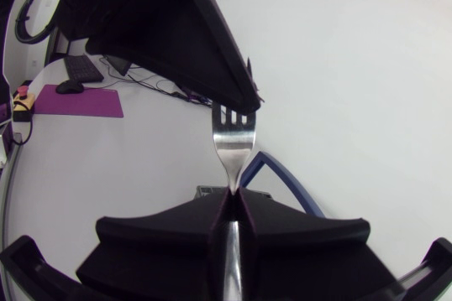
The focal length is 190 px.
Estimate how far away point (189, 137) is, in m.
0.661
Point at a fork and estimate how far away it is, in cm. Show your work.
Location: (233, 125)
Edges: (216, 148), (251, 148)
Span in the image = 251 − 216 = 35 px
Real span ≈ 2.1 cm
Depth = focal length × real span ÷ span in the image = 190 × 2.1 ÷ 35 = 11.4 cm
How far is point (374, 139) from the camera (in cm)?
53.7
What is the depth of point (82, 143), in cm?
36.9
